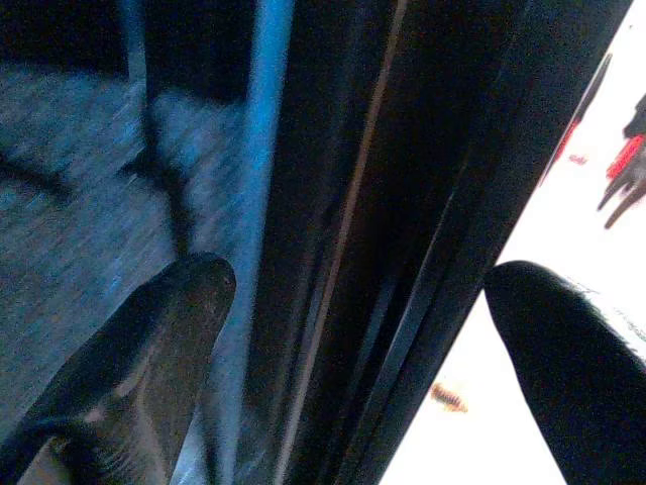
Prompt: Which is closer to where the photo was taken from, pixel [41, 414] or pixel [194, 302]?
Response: pixel [41, 414]

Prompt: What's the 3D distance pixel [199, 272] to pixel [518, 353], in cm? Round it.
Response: ~7 centimeters

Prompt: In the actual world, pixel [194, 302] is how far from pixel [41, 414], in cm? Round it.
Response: ~3 centimeters

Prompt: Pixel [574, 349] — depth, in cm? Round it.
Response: ~7 centimeters

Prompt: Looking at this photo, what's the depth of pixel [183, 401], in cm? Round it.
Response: ~7 centimeters

